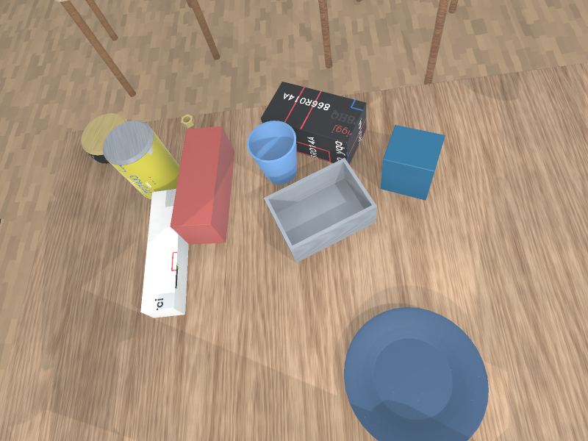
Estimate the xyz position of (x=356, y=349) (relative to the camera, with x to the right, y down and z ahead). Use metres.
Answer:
(0.074, 0.154, 0.482)

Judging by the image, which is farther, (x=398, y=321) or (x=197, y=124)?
(x=197, y=124)

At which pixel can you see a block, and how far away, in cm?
(203,187), 55.3 cm

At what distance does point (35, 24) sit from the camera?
1974 mm

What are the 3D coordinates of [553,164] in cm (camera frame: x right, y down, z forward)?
(36.0, -7.8, 56.0)

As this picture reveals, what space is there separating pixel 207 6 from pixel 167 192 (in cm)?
156.0

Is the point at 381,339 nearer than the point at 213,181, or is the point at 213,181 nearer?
the point at 381,339

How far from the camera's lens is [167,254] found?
549 mm

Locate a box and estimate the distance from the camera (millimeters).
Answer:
[164,262], 545 millimeters

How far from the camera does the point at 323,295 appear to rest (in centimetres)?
53.2

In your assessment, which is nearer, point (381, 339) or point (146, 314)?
point (381, 339)

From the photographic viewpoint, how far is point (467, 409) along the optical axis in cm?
44.1

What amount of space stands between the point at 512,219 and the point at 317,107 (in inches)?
12.09

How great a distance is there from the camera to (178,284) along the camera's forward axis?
1.767 feet

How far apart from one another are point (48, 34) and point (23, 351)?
75.04 inches

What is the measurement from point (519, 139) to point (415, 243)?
0.738 feet

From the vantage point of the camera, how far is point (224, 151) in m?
0.600

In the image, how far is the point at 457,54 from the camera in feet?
4.899

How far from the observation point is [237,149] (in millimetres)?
654
